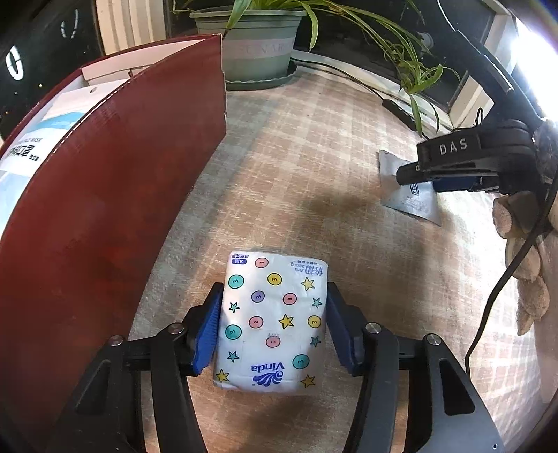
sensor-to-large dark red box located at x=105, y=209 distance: 72 mm
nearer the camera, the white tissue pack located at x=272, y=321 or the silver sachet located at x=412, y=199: the white tissue pack
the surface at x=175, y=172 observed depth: 126 mm
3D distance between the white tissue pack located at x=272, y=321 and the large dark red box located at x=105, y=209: 92 mm
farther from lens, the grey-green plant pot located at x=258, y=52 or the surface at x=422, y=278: the grey-green plant pot located at x=258, y=52
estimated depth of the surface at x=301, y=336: 91 mm
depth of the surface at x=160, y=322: 111 mm
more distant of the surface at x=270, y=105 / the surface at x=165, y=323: the surface at x=270, y=105
